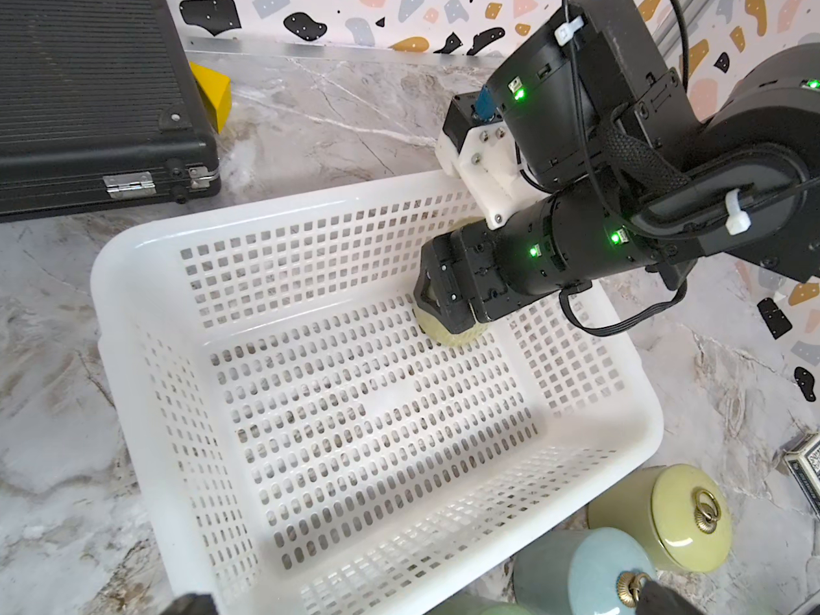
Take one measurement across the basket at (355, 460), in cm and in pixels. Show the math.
Actual size ≈ 26.3 cm
Opposite edges: (268, 200), (462, 586)
Apparent size = √((462 − 268)² + (586 − 200)²) = 432 px
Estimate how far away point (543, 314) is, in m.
0.396
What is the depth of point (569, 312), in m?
0.300
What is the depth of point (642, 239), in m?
0.209
